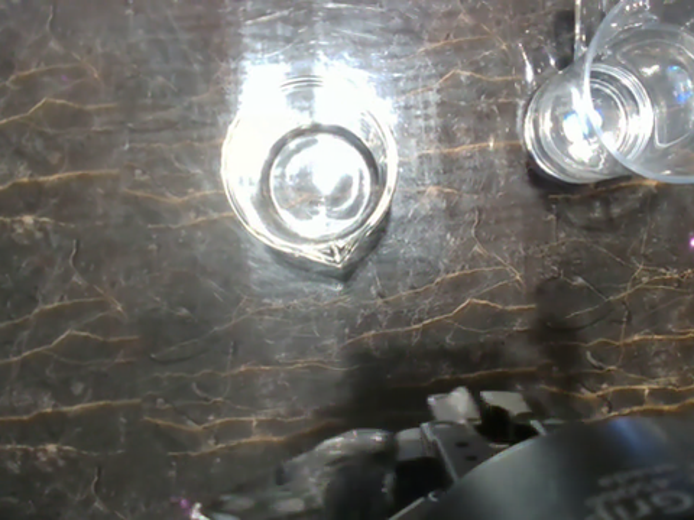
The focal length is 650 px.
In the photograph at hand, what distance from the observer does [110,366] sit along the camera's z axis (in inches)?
16.72

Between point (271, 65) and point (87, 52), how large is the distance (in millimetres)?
115

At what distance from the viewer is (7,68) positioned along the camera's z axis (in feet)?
1.371

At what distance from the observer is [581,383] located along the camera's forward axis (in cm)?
42.6

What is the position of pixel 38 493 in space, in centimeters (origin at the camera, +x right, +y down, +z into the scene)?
(-19.9, 15.0, 42.7)

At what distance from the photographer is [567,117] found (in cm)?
38.3

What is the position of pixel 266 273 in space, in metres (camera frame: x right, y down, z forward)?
(-0.052, 0.009, 0.423)

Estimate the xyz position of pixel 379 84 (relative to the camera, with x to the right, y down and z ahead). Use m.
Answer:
(0.021, -0.112, 0.419)

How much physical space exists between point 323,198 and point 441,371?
13.7cm

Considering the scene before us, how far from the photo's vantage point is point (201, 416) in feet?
1.397

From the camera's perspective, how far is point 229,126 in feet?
1.377

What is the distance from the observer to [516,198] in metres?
0.421

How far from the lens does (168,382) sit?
0.425m

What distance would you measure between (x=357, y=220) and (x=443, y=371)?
114 millimetres

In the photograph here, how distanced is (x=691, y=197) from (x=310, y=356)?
268mm

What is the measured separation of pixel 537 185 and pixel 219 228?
207 millimetres

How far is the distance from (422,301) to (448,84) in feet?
0.460

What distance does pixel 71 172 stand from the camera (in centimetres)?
42.0
